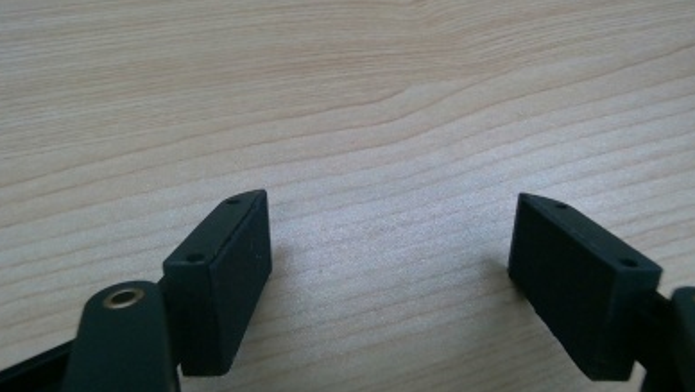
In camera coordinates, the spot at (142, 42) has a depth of 15.3cm.
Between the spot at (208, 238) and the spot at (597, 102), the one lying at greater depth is the spot at (597, 102).
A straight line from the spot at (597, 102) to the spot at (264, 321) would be 13.5cm long.
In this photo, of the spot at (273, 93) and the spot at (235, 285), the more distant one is the spot at (273, 93).
